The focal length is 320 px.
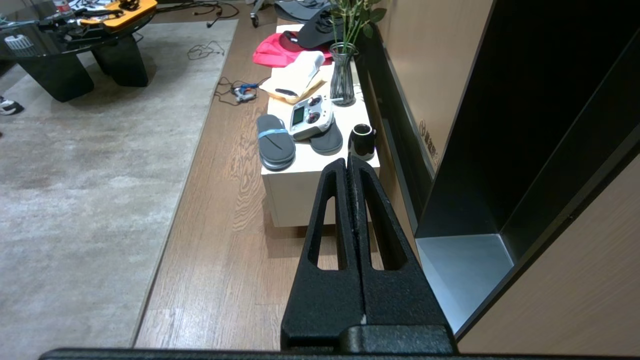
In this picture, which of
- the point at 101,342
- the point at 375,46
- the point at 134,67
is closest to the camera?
the point at 101,342

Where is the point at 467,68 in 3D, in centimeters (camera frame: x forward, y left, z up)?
(55.3, -26.4, 19.1)

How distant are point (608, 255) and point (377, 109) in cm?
104.8

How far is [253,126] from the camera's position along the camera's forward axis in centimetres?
182.2

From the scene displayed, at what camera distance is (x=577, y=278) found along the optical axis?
1.223ft

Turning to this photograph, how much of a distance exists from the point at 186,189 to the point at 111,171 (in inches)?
17.19

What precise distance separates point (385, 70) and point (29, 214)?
166.9 cm

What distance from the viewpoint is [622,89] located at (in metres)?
0.571

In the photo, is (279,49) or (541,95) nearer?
(541,95)

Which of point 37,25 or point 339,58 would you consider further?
point 37,25

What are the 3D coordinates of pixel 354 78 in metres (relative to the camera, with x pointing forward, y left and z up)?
(1.381, -0.165, 0.429)

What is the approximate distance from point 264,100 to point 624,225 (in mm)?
1864

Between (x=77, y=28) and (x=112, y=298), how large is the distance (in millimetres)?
1478

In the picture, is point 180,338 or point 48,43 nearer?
point 180,338

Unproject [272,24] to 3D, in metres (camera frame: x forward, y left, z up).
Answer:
(2.715, 0.368, 1.300)

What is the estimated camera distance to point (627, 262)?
1.016 feet

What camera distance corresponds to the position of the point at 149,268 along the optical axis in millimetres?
1244

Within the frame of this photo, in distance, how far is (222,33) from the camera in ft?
8.696

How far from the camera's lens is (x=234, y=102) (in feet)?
6.535

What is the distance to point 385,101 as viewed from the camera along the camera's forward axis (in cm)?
125.1

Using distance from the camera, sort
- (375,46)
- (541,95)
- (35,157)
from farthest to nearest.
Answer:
(35,157) > (375,46) > (541,95)

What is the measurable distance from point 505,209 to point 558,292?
18.18 inches

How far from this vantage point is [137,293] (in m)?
1.175
